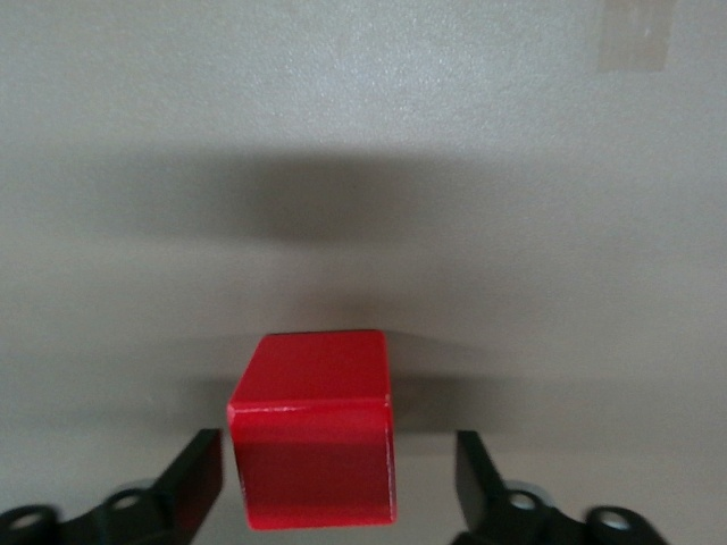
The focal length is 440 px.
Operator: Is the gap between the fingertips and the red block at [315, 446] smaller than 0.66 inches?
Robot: No
